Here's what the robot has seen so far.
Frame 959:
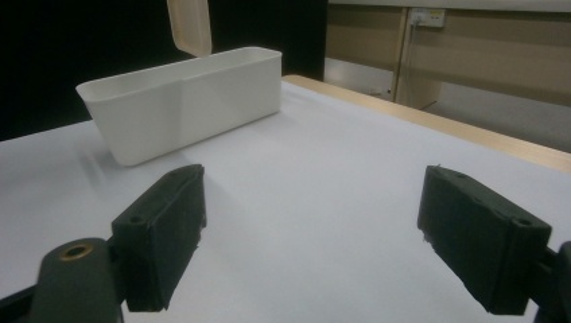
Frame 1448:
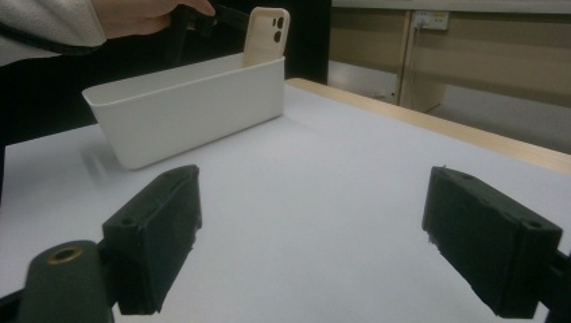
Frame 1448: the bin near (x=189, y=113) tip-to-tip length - 0.26 meters
